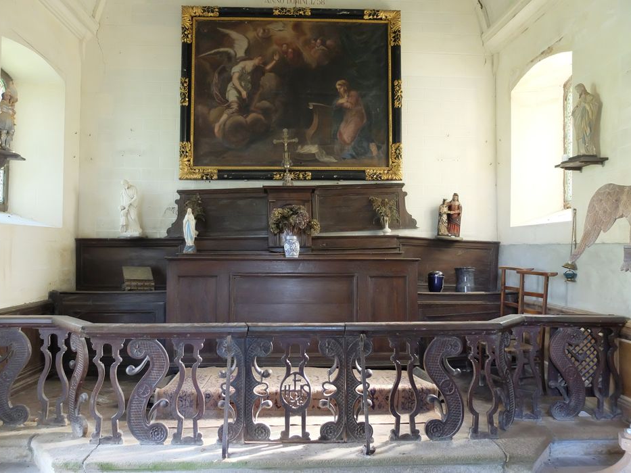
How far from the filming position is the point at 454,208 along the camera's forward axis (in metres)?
6.74

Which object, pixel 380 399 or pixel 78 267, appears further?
pixel 78 267

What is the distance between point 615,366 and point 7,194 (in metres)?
6.68

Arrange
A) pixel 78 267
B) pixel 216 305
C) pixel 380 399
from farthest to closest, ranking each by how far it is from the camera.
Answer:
pixel 78 267
pixel 216 305
pixel 380 399

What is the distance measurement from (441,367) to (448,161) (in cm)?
421

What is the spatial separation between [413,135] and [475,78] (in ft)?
4.00

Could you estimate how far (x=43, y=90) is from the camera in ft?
20.1

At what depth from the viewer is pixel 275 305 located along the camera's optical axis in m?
5.40

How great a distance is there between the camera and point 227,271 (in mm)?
5420

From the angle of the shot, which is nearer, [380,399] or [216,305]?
[380,399]

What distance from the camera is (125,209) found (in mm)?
6508

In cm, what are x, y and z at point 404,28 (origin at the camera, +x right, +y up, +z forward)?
(127, 297, 709)

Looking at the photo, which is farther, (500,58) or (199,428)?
(500,58)

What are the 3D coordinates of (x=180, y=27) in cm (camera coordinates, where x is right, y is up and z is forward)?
(-189, 292, 692)

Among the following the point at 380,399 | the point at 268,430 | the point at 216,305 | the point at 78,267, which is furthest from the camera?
the point at 78,267

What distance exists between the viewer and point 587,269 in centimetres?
489

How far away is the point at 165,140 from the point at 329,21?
9.27ft

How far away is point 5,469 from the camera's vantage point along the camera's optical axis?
3386 mm

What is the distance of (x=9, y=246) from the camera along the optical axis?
4.98 meters

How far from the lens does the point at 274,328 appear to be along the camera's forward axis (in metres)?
3.39

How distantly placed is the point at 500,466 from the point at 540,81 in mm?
4940

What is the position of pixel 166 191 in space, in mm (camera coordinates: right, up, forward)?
(-2054, 618, 6810)

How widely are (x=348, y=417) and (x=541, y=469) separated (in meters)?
1.46
